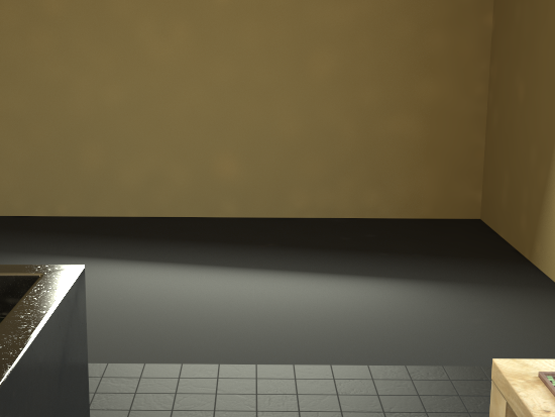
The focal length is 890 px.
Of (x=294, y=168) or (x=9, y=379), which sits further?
(x=294, y=168)

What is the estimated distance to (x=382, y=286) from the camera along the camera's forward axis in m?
4.89

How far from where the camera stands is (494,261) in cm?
545

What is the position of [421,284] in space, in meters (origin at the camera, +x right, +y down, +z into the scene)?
(0.79, 0.42, 4.93)

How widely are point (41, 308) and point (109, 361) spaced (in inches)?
69.8

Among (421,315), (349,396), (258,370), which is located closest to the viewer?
(349,396)

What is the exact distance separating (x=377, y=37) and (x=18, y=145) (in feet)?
8.84

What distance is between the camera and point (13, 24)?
6.27 meters

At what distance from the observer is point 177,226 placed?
627 cm

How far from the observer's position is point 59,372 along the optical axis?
81.1 inches

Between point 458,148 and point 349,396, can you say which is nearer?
point 349,396

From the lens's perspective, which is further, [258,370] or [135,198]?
[135,198]

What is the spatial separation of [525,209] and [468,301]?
1171mm

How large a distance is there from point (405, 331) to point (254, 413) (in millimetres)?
1148

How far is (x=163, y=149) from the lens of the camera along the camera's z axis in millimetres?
6477

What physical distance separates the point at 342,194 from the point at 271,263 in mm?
1413

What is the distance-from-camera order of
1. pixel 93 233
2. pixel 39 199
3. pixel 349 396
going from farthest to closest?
1. pixel 39 199
2. pixel 93 233
3. pixel 349 396

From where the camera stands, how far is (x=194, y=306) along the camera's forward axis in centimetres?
448

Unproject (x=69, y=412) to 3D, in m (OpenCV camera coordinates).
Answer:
(-0.51, 0.50, 2.18)

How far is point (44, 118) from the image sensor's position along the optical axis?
6408 mm

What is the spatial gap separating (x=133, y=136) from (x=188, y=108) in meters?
0.45

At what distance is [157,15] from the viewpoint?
20.6ft

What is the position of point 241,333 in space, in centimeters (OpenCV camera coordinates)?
(-16, 57, 409)
